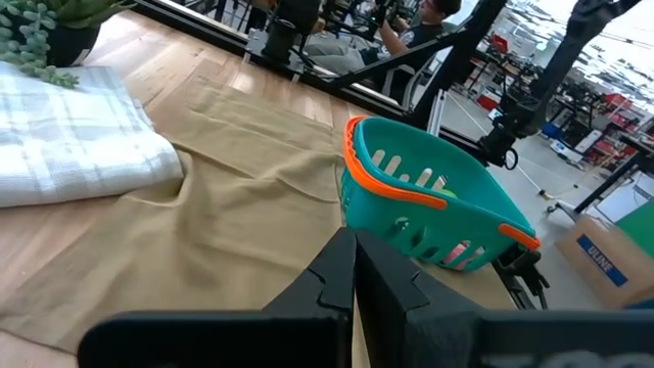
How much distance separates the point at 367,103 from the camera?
30.41 inches

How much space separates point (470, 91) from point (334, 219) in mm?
5564

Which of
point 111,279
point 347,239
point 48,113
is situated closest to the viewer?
point 347,239

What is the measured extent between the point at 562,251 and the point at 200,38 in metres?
3.559

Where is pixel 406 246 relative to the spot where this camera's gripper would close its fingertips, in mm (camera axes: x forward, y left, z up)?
(261, -76, -48)

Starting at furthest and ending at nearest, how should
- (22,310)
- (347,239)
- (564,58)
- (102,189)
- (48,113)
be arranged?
(564,58), (48,113), (102,189), (22,310), (347,239)

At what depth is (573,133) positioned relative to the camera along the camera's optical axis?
4.580 metres

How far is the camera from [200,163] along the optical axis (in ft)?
1.170

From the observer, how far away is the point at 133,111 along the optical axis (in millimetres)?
350

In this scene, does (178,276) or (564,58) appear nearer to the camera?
(178,276)

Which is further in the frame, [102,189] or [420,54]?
[420,54]

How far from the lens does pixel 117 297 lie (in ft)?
0.708

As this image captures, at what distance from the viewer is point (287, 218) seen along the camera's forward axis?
35.1 centimetres

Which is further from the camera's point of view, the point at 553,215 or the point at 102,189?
the point at 553,215

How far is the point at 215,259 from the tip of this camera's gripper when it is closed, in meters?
0.195

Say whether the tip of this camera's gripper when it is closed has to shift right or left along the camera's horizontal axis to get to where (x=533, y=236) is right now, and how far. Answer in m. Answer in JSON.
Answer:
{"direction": "right", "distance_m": 0.208}

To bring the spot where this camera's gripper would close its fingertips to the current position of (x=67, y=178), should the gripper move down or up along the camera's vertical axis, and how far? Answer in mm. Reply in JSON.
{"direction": "up", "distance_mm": 26}

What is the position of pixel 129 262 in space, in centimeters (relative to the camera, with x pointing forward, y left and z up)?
(23.7, 14.4, -5.4)

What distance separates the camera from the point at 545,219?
3.566m

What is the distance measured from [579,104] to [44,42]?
5.769 meters

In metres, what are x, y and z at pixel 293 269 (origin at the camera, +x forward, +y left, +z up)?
(0.300, 0.032, -0.075)

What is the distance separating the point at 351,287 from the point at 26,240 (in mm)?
260

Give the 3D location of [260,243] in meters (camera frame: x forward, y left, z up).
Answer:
(0.307, 0.064, -0.053)

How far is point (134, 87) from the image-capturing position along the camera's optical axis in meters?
0.424

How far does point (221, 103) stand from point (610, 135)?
17.571ft

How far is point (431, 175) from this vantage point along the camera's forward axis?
47.9 cm

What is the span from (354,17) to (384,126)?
168.8 cm
